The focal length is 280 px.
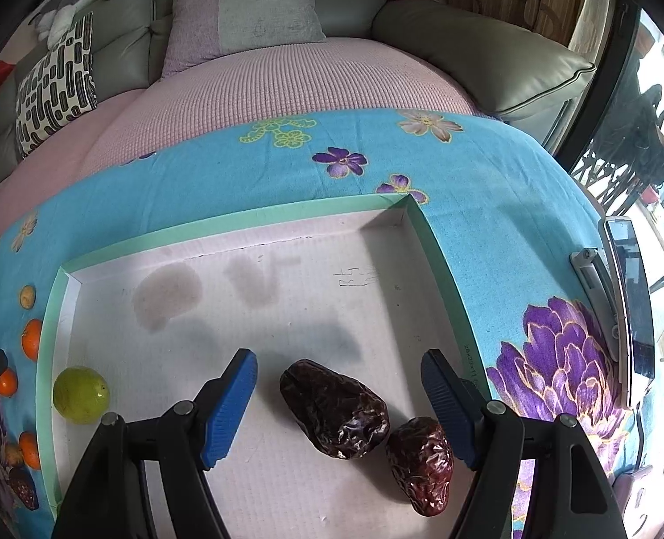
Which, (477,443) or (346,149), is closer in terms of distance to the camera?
(477,443)

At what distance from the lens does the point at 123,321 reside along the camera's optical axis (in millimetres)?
153

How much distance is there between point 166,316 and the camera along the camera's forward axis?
0.512 ft

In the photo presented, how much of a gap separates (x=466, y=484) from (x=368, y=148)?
0.276 m

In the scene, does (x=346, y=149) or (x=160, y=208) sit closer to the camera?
(x=160, y=208)

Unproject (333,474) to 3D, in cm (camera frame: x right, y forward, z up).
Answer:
(0.0, 11.1, -10.4)

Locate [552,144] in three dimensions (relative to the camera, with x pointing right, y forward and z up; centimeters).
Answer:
(48.4, 41.0, 28.7)

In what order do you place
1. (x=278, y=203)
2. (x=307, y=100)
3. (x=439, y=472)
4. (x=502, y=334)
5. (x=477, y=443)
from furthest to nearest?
(x=307, y=100) → (x=278, y=203) → (x=502, y=334) → (x=439, y=472) → (x=477, y=443)

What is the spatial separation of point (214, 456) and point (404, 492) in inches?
3.62

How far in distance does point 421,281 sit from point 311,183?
4.66 inches

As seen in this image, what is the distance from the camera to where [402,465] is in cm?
9.2

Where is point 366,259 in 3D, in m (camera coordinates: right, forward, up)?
(0.022, 0.177, 0.007)

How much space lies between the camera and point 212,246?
0.176 m

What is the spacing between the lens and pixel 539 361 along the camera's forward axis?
134mm

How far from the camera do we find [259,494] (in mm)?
104

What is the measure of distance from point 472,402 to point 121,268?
0.779ft

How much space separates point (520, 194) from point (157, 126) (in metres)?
0.478

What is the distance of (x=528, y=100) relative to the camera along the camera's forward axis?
1.003 ft

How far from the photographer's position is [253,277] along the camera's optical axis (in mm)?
171

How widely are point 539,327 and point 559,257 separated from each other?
0.272 ft

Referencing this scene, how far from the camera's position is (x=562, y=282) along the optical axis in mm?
165

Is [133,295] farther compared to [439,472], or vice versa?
[133,295]

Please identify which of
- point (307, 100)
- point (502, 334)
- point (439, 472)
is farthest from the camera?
point (307, 100)
